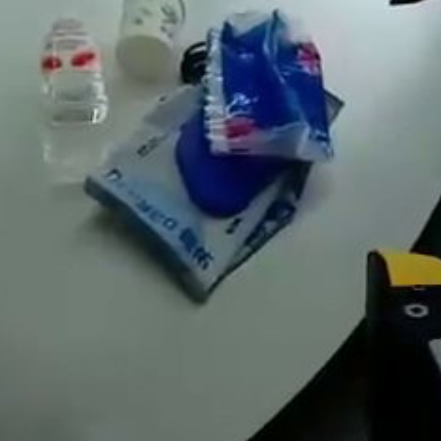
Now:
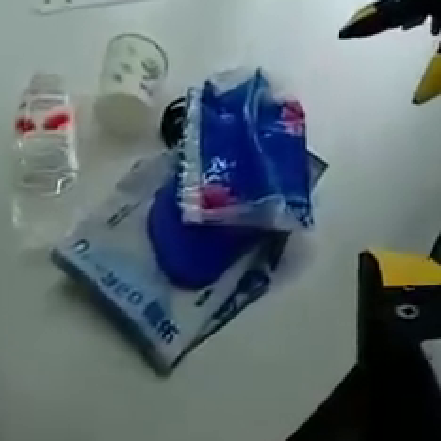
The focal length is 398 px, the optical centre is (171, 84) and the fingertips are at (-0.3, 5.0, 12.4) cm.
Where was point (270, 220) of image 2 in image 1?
[294, 150]
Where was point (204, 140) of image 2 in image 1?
[226, 76]
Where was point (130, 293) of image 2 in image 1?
[165, 219]
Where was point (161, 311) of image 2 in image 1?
[194, 238]
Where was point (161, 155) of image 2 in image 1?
[185, 91]
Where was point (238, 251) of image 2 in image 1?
[264, 181]
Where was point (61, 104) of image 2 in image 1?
[85, 44]
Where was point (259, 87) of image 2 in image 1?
[276, 28]
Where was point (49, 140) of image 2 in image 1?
[78, 75]
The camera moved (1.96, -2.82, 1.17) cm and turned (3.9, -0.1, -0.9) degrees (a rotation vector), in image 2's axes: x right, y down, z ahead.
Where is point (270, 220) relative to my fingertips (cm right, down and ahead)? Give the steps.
In image 1: (294, 150)
Lens distortion: too large to triangulate
Depth ≈ 25.5 cm
Right of the camera ≈ 6.8 cm
Down from the camera ≈ 9.3 cm
Offset = (right, down, depth) − fingertips = (6.8, 9.3, 25.5) − (-0.3, 5.0, 12.4) = (7.1, 4.3, 13.1) cm
Between the fingers? no
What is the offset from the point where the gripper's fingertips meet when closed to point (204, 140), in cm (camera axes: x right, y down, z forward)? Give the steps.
In image 1: (226, 76)
Lens distortion: small
With the camera's turn undone = (226, 76) rotated by (-3.9, 0.1, 0.9) degrees = (227, 104)
Disparity in y = 104 − 140 = -36 px
Pixels from centre = 104 − 84 = 20 px
Depth = (focal length × move down − pixels from centre × move ahead) ÷ disparity = (398 × (-2.82) − 20 × 1.17) ÷ (-36) = (-1122.36 − 23.4) ÷ (-36) = -1145.76 ÷ (-36) = 31.8 cm
Right of the camera = (x − centre x) × depth ÷ focal length = (204 − 171) × 31.8 ÷ 398 = 2.6 cm
Down from the camera = (y − centre y) × depth ÷ focal length = (140 − 84) × 31.8 ÷ 398 = 4.5 cm
Offset = (right, down, depth) − fingertips = (2.6, 4.5, 31.8) − (-0.3, 5.0, 12.4) = (2.9, -0.5, 19.4) cm
Between the fingers? no
